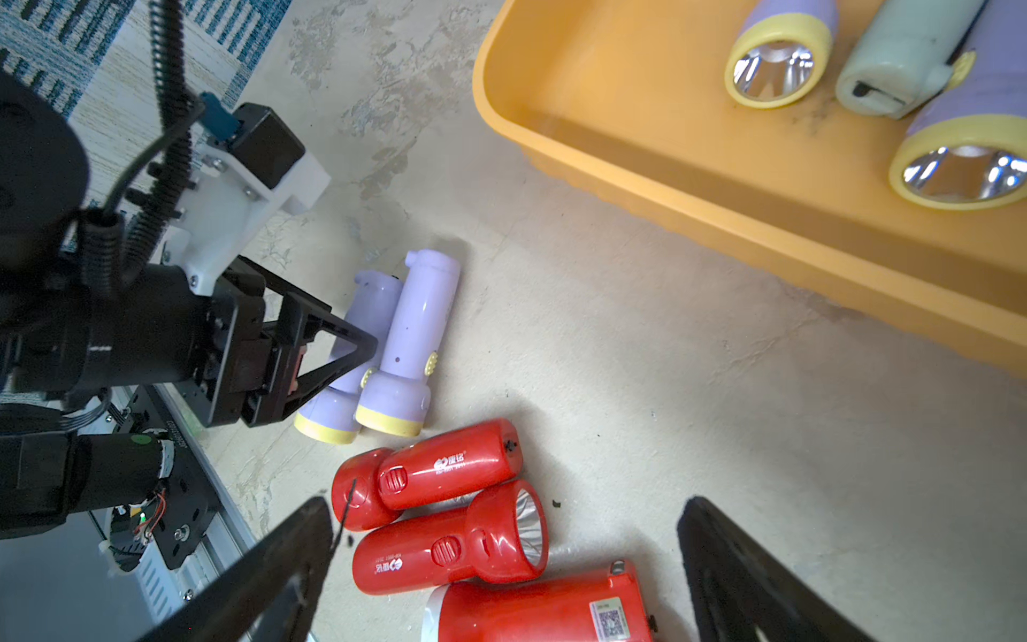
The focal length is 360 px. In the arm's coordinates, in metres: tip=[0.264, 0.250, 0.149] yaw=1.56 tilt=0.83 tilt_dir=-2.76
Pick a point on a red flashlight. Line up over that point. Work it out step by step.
Red flashlight: pixel (487, 540)
Where the gripper would land: (597, 474)
Offset right in the picture: about -0.053 m
Offset up in the picture: about -0.029 m
Picture right, in the arm's axes = (cos(yaw), sin(yaw)) = (cos(1.56), sin(1.56)) = (0.011, 1.000)
Picture up, in the arm's axes = (-sin(yaw), cos(yaw)) = (-1.000, 0.011)
Move = offset right * picture right + offset up * picture up = -0.053 * (0.011, 1.000) + (-0.029) * (-1.000, 0.011) = (0.028, -0.053) m
New position = tip + move = (0.264, 0.250) + (0.028, -0.053) = (0.292, 0.197) m
Length of the move = sqrt(0.028^2 + (-0.053)^2) = 0.060 m
Lined up before the move (within 0.02 m)? 0.060 >= 0.02, so no
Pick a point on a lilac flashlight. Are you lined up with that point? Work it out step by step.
Lilac flashlight: pixel (397, 393)
Where the gripper would land: (597, 474)
Offset right in the picture: about -0.119 m
Offset up in the picture: about 0.045 m
Picture right, in the arm's axes = (cos(yaw), sin(yaw)) = (cos(1.56), sin(1.56)) = (0.011, 1.000)
Picture up, in the arm's axes = (-sin(yaw), cos(yaw)) = (-1.000, 0.011)
Move = offset right * picture right + offset up * picture up = -0.119 * (0.011, 1.000) + 0.045 * (-1.000, 0.011) = (-0.046, -0.119) m
New position = tip + move = (0.264, 0.250) + (-0.046, -0.119) = (0.218, 0.131) m
Length of the move = sqrt((-0.046)^2 + (-0.119)^2) = 0.128 m
Lined up (within 0.02 m)? 0.128 >= 0.02, so no
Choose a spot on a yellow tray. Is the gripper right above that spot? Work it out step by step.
Yellow tray: pixel (597, 76)
Where the gripper would land: (597, 474)
Offset right in the picture: about 0.018 m
Offset up in the picture: about 0.260 m
Picture right, in the arm's axes = (cos(yaw), sin(yaw)) = (cos(1.56), sin(1.56)) = (0.011, 1.000)
Picture up, in the arm's axes = (-sin(yaw), cos(yaw)) = (-1.000, 0.011)
Move = offset right * picture right + offset up * picture up = 0.018 * (0.011, 1.000) + 0.260 * (-1.000, 0.011) = (-0.260, 0.021) m
New position = tip + move = (0.264, 0.250) + (-0.260, 0.021) = (0.004, 0.271) m
Length of the move = sqrt((-0.260)^2 + 0.021^2) = 0.261 m
Lined up (within 0.02 m)? 0.261 >= 0.02, so no
